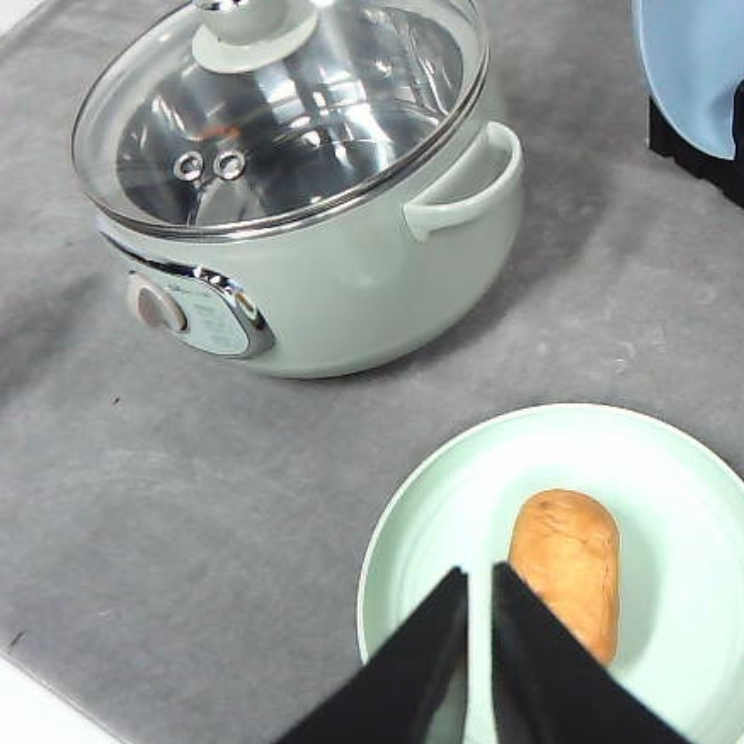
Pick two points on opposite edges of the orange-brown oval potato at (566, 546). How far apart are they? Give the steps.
Real size ≈ 6.3 cm
Opposite edges: (526, 501), (619, 605)
Apparent size = √((619 - 526)² + (605 - 501)²) = 140 px
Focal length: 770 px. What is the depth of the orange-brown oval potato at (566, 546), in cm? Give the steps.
Distance = focal length · real size / apparent size = 770 · 6.3 / 140 = 34.6 cm
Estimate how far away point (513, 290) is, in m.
0.50
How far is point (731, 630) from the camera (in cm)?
35.3
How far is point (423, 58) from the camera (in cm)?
48.4
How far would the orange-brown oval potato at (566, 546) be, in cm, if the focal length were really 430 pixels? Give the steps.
Distance = focal length · real size / apparent size = 430 · 6.3 / 140 = 19.4 cm
